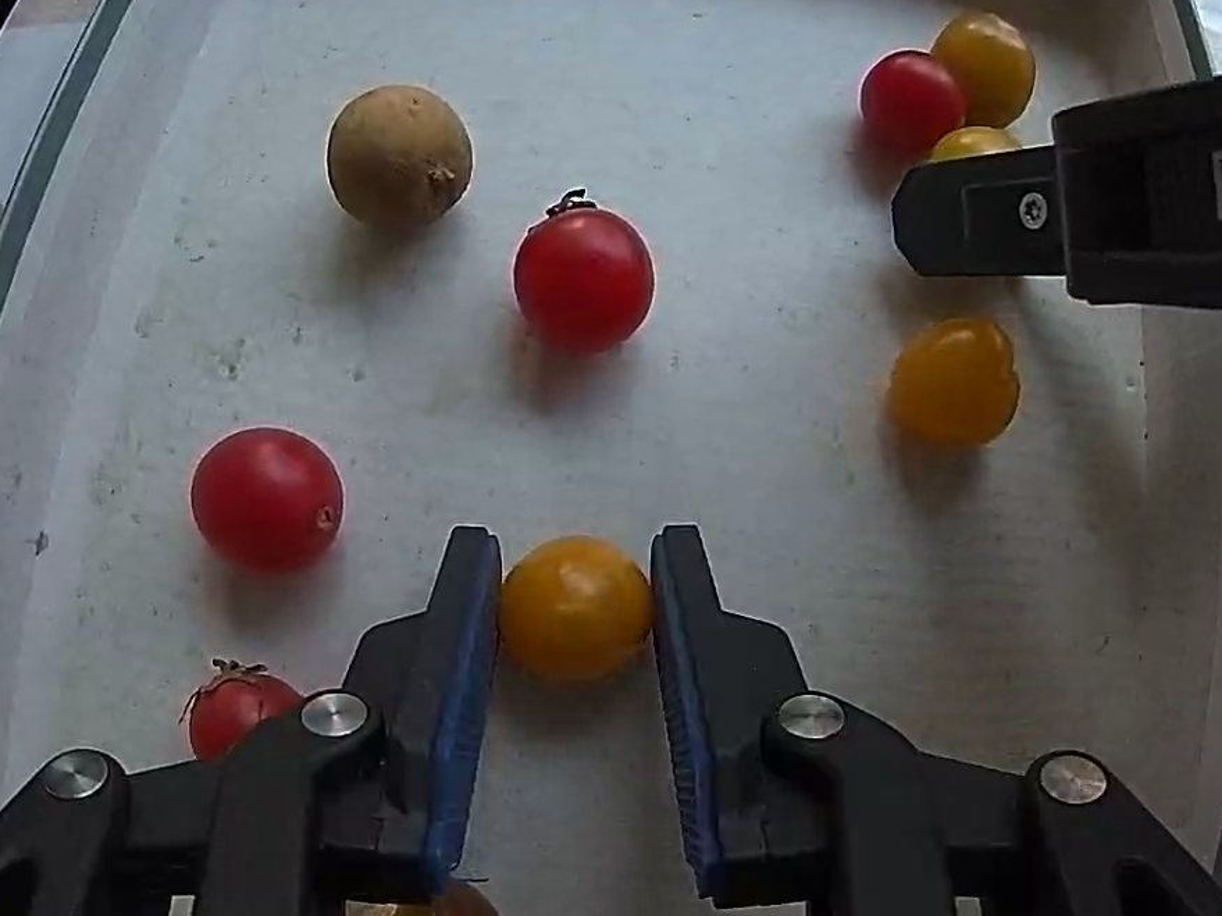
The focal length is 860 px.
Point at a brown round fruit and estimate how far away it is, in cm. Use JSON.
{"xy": [402, 161], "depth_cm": 12.7}
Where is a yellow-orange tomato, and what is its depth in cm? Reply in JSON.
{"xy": [572, 601], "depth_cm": 10.9}
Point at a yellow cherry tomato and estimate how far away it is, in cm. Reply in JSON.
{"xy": [951, 388], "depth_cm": 12.5}
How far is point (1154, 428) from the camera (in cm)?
13.9
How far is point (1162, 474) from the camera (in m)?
0.134
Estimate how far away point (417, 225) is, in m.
0.148
